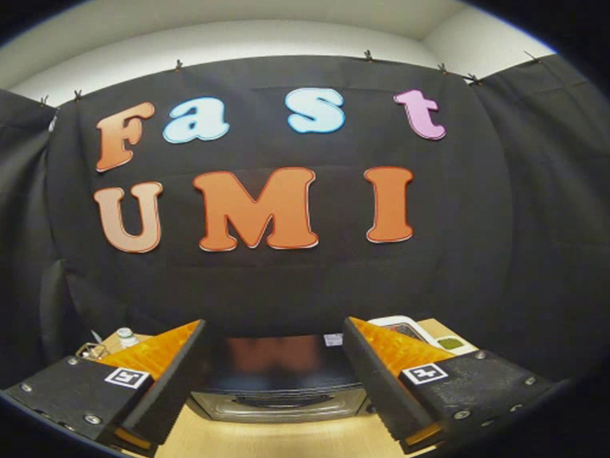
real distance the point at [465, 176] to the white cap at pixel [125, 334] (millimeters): 1525
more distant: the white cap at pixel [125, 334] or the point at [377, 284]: point at [377, 284]
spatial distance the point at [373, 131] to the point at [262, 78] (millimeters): 531
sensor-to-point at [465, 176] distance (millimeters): 1022
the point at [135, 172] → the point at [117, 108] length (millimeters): 426
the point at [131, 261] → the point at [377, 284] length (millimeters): 1026
